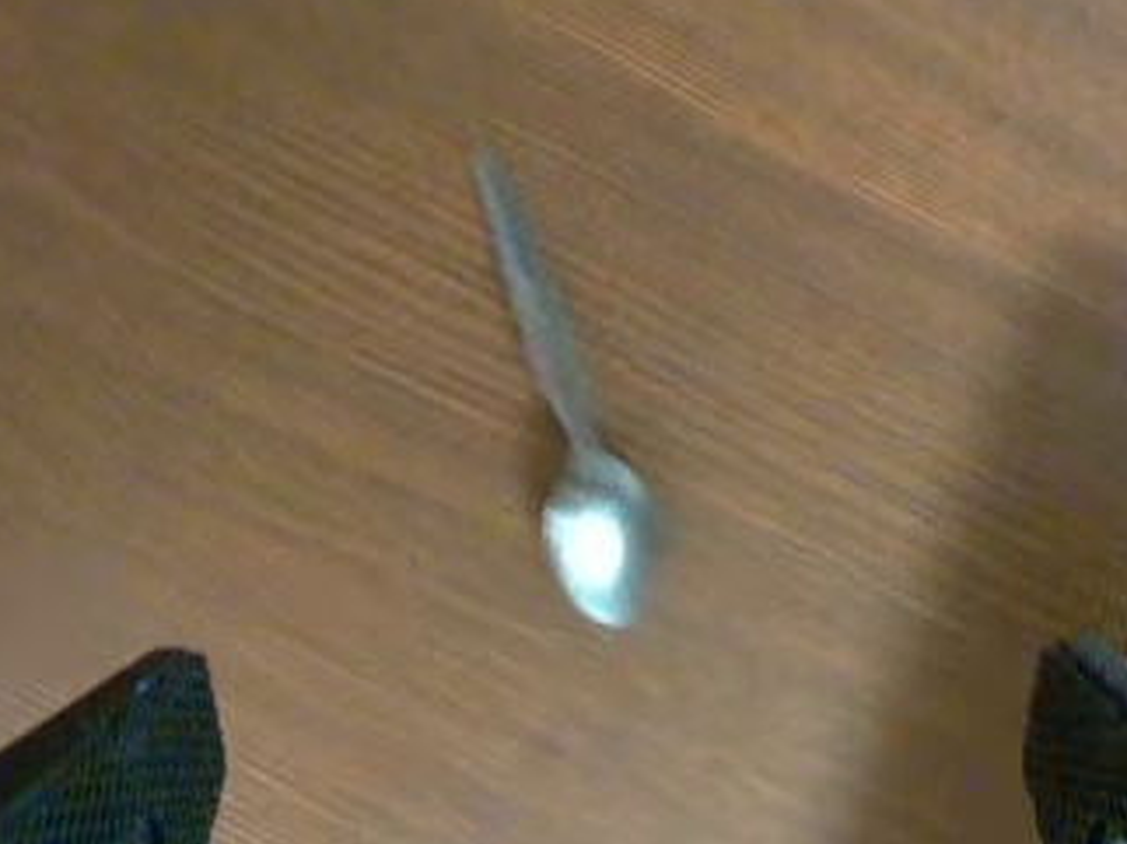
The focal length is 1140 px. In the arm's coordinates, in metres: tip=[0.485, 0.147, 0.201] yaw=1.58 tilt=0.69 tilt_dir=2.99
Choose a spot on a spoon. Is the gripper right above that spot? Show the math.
Spoon: at (596, 537)
Spot straight below the gripper: (525, 604)
Offset right in the picture ~ 0.017 m
Offset up in the picture ~ 0.018 m
Picture right, in the arm's axes = (cos(yaw), sin(yaw)) = (cos(1.58), sin(1.58)) = (-0.009, 1.000)
Picture up, in the arm's axes = (-sin(yaw), cos(yaw)) = (-1.000, -0.009)
Move = offset right * picture right + offset up * picture up = 0.017 * (-0.009, 1.000) + 0.018 * (-1.000, -0.009) = (-0.018, 0.017) m
Target = tip + move = (0.485, 0.147) + (-0.018, 0.017) = (0.467, 0.164) m
Distance to move = sqrt((-0.018)**2 + 0.017**2) = 0.025 m
Lined up (within 0.02 m)? 0.025 >= 0.02, so no
